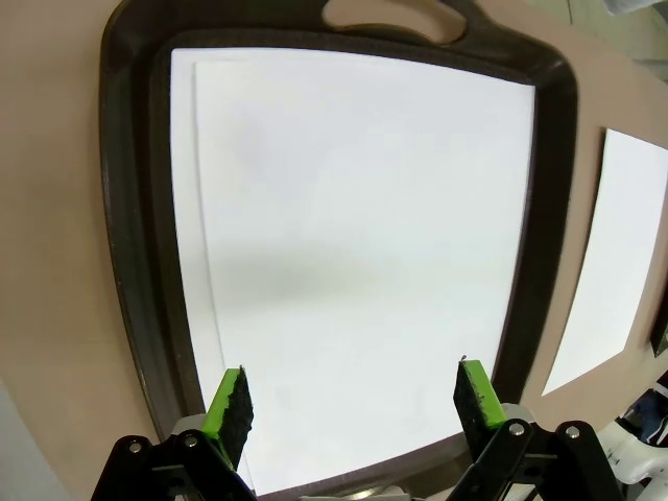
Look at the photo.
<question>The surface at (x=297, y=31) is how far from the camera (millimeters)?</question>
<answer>160 mm.</answer>
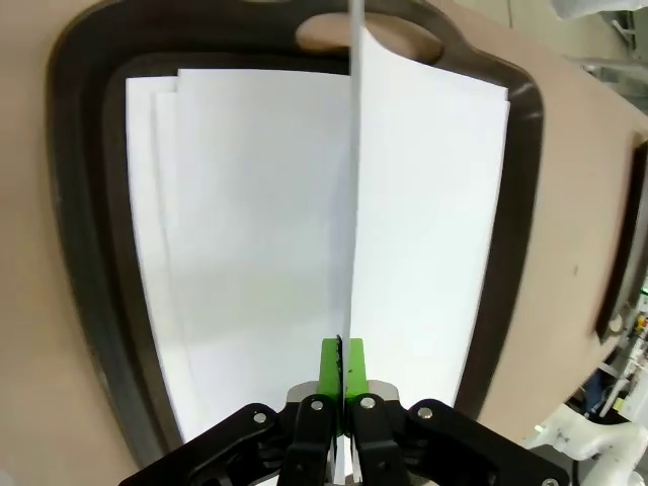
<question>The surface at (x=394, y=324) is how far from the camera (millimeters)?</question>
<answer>237 mm.</answer>
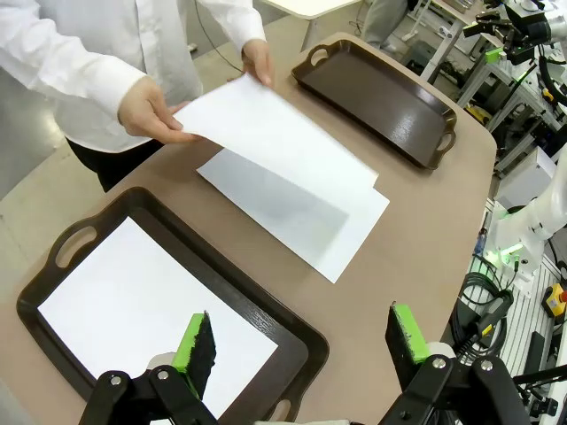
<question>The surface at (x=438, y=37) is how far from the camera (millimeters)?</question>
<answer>2895 mm.</answer>
